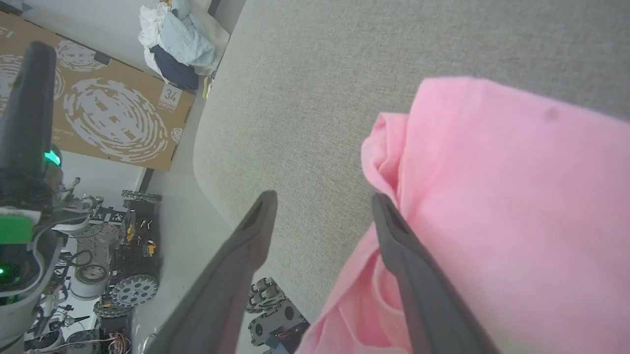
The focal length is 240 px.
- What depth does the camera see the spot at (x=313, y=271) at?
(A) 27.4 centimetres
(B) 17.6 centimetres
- B
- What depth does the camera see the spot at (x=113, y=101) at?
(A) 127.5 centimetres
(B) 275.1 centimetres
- A
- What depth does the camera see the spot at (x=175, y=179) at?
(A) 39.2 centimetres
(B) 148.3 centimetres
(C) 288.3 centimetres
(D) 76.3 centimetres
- B
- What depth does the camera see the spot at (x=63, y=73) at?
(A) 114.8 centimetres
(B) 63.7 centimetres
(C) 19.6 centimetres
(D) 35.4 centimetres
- A
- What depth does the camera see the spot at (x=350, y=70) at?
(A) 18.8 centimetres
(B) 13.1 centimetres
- A
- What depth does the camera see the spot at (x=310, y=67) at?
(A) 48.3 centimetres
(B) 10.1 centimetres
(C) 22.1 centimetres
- C
